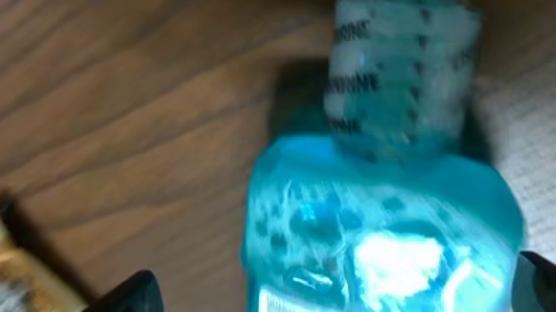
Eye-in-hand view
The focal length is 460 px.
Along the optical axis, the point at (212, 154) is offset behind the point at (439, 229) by 54mm.
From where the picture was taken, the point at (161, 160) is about 161mm away.
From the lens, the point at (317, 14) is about 126mm away.
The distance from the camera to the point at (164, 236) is 174mm.
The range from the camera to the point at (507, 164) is 126mm.
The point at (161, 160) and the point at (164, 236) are 31mm apart.
